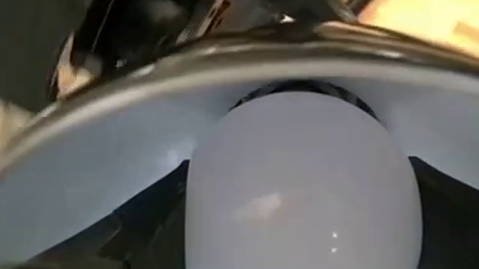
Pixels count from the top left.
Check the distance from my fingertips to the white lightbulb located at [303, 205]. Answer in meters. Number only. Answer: 0.035
